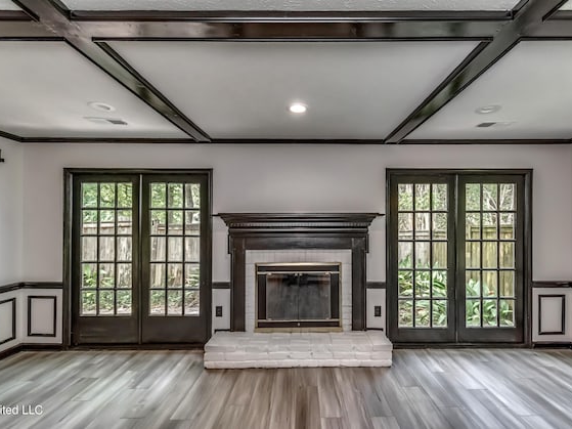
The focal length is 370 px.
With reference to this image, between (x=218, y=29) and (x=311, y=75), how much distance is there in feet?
2.64

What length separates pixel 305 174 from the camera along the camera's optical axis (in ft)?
14.8

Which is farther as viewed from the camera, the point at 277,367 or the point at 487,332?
the point at 487,332

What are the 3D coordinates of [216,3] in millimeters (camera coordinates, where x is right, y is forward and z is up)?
(-311, 1650, 942)

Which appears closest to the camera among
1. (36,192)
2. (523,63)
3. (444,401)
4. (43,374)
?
(523,63)

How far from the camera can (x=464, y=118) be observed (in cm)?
353

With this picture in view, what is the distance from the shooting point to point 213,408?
3048 millimetres

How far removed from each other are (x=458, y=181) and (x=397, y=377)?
2.43m

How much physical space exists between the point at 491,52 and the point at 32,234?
4963 mm

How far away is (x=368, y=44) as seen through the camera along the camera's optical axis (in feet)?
6.50

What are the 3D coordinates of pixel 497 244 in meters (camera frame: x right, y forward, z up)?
(2.60, 4.57, -0.37)

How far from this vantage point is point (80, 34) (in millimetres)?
1817

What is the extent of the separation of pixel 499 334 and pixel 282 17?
14.8ft

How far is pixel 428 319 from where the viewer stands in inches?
179

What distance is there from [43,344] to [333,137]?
425 cm

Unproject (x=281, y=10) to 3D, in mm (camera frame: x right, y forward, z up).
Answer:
(-19, 1703, 938)

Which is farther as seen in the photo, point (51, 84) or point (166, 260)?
point (166, 260)

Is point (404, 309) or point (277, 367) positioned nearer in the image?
point (277, 367)

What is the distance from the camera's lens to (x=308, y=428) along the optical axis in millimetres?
2734

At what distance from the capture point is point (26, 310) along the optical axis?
4424 mm

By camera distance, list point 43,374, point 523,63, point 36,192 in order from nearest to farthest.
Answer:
point 523,63
point 43,374
point 36,192

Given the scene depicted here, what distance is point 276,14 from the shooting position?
5.61 ft

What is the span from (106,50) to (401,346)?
4.24 metres
